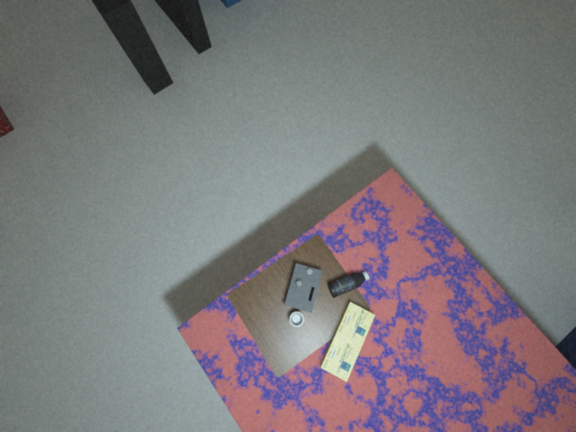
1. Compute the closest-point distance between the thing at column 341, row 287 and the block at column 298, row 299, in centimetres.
3
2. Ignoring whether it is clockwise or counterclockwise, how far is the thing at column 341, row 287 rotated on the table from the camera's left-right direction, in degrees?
22
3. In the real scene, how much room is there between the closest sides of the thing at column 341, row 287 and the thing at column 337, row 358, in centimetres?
3
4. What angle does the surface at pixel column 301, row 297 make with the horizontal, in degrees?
0
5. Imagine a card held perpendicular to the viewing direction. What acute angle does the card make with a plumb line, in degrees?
75
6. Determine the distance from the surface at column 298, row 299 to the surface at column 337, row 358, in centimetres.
22
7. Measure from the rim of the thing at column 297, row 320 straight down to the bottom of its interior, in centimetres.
4
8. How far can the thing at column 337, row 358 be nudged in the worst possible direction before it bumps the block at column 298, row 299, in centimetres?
10
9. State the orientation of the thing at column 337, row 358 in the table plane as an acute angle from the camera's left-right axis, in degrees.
63
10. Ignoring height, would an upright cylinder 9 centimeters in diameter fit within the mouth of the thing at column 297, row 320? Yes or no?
No.
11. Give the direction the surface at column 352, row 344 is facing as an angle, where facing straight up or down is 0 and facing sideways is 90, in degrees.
0
